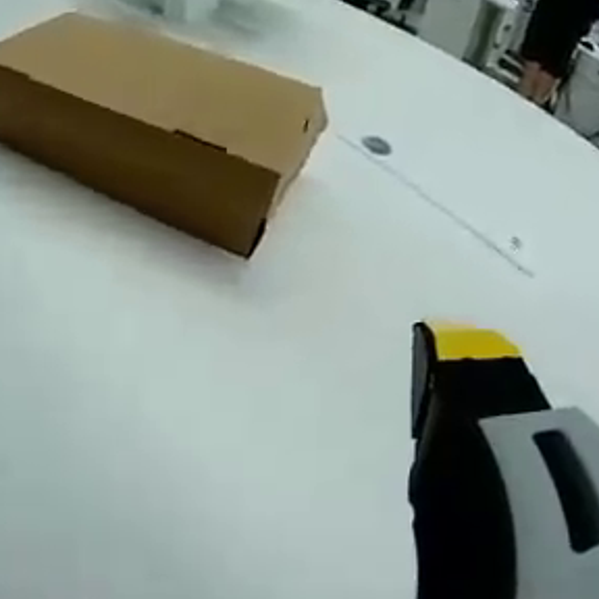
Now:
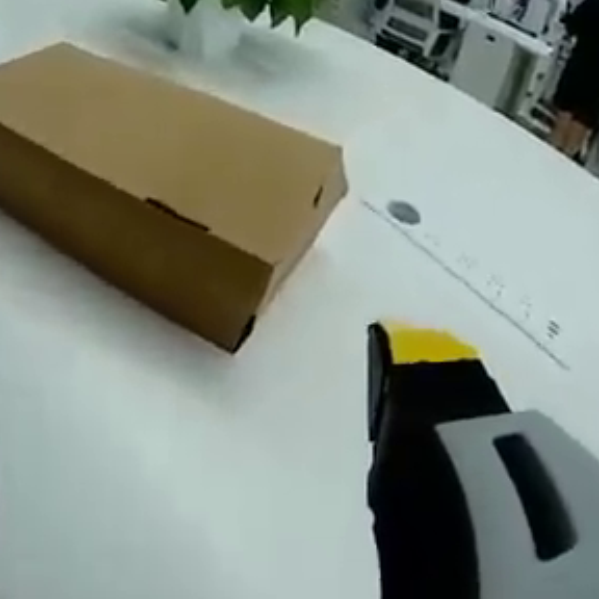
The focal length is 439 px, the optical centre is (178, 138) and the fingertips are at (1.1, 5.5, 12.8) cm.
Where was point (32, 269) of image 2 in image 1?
[68, 206]
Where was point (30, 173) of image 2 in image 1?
[61, 123]
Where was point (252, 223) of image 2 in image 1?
[260, 145]
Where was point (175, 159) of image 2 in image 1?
[191, 100]
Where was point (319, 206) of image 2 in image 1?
[307, 133]
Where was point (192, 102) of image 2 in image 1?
[195, 56]
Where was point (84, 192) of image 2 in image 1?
[111, 134]
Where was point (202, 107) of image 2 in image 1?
[205, 60]
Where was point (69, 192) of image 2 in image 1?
[98, 135]
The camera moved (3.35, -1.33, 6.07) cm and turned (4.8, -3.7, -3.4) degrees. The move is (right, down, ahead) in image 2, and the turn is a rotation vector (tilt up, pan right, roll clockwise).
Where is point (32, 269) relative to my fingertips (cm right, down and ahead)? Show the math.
Match in image 1: (68, 206)
Lens distortion: too large to triangulate
Estimated depth: about 29.8 cm
Right of the camera: about -10.7 cm
Down from the camera: about 9.6 cm
From the fingertips = (right, down, depth) - fingertips = (-10.7, 9.6, 29.8) - (1.1, 5.5, 12.8) = (-11.8, 4.1, 17.0) cm
Between the fingers? no
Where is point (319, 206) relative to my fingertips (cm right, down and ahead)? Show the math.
Match in image 1: (307, 133)
Lens distortion: too large to triangulate
Estimated depth: about 27.1 cm
Right of the camera: about 9.1 cm
Down from the camera: about 4.4 cm
From the fingertips = (right, down, depth) - fingertips = (9.1, 4.4, 27.1) - (1.1, 5.5, 12.8) = (8.0, -1.1, 14.3) cm
Between the fingers? no
